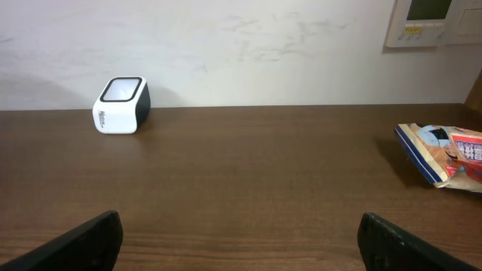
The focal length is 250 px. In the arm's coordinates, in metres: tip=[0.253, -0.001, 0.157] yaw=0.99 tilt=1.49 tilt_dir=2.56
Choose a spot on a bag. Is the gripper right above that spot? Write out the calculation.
Bag: pixel (444, 153)
Spot straight below the gripper: below the image
Error right in the image: about 0.285 m
Error up in the image: about 0.220 m
Image right, in the arm's axes = (cos(yaw), sin(yaw)) = (cos(0.99), sin(0.99)) = (0.549, 0.836)
Image up, in the arm's axes = (-sin(yaw), cos(yaw)) = (-0.836, 0.549)
Move = error right * image right + error up * image up = 0.285 * (0.549, 0.836) + 0.220 * (-0.836, 0.549) = (-0.027, 0.359) m
Goal = tip + move = (0.253, -0.001) + (-0.027, 0.359) = (0.226, 0.358) m
Distance to move = sqrt((-0.027)^2 + 0.359^2) = 0.360 m
Lined up (within 0.02 m)? 0.360 >= 0.02, so no
